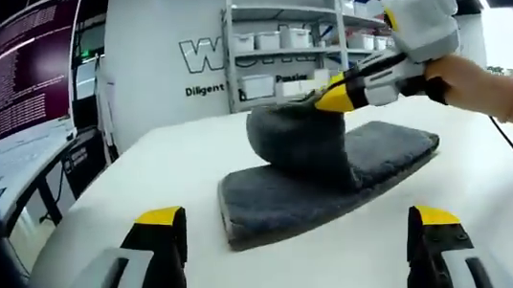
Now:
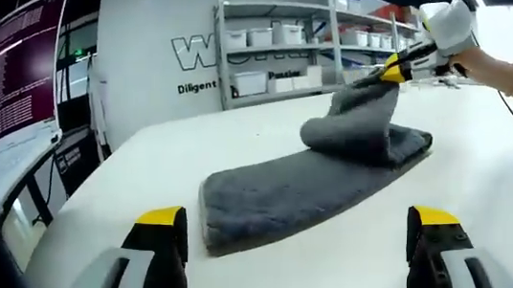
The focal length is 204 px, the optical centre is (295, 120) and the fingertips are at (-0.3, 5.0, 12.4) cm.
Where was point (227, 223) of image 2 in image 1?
[247, 219]
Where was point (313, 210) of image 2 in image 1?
[329, 207]
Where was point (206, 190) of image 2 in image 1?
[224, 188]
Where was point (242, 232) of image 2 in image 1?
[263, 227]
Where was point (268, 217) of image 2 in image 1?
[287, 213]
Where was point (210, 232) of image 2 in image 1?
[233, 227]
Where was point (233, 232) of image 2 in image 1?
[253, 227]
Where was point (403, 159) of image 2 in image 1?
[411, 159]
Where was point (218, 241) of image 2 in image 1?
[241, 235]
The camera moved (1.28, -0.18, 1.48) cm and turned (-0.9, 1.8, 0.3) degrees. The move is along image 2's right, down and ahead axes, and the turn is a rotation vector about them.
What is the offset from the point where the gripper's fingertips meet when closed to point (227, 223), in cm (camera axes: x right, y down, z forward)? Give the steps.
Same point in image 1: (247, 219)
Lens distortion: too large to triangulate
Depth ≈ 16.9 cm
Right of the camera ≈ -6.5 cm
Down from the camera ≈ 9.8 cm
From the fingertips = (right, down, depth) − fingertips = (-6.5, 9.8, 16.9) − (-0.3, 5.0, 12.4) = (-6.2, 4.8, 4.5) cm
Between the fingers? no
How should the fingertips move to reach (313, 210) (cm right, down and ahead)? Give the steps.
Same point in image 1: (329, 207)
Lens distortion: too large to triangulate
Depth ≈ 19.8 cm
Right of the camera ≈ 1.9 cm
Down from the camera ≈ 9.4 cm
From the fingertips = (right, down, depth) − fingertips = (1.9, 9.4, 19.8) − (-0.3, 5.0, 12.4) = (2.2, 4.4, 7.4) cm
Between the fingers? no
